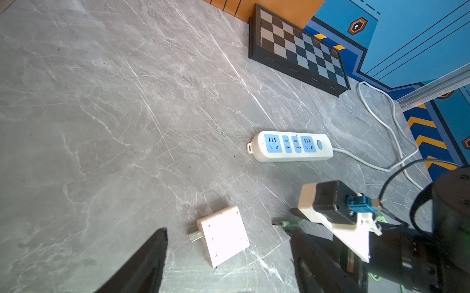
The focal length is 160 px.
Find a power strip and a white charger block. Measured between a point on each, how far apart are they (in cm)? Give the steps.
Power strip: at (273, 145), depth ≈ 30.2 cm
White charger block: at (222, 228), depth ≈ 21.7 cm
Difference across the image ≈ 13.4 cm
Depth difference = 30.2 - 21.7 = 8.5 cm
Distance = sqrt(difference across the image^2 + depth difference^2) = sqrt(13.4^2 + 8.5^2) = 15.9 cm
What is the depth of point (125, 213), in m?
0.207
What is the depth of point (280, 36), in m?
0.431
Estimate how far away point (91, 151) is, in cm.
21.6
